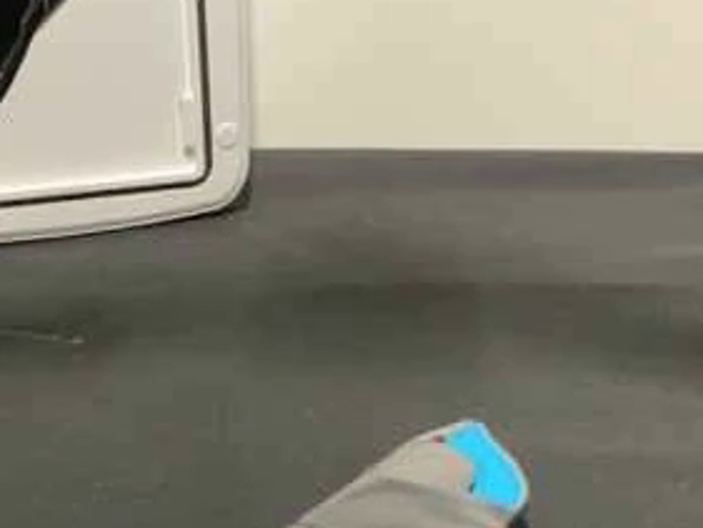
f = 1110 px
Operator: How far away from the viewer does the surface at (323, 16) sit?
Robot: 88.4 centimeters, roughly.
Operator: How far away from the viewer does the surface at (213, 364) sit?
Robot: 55.6 centimeters, roughly.
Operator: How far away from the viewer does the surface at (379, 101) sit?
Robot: 90.7 centimeters, roughly.
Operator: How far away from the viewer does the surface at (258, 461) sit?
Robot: 46.7 centimeters, roughly.
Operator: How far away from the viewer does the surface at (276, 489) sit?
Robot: 44.6 centimeters, roughly.
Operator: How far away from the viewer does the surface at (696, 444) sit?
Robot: 48.7 centimeters, roughly.
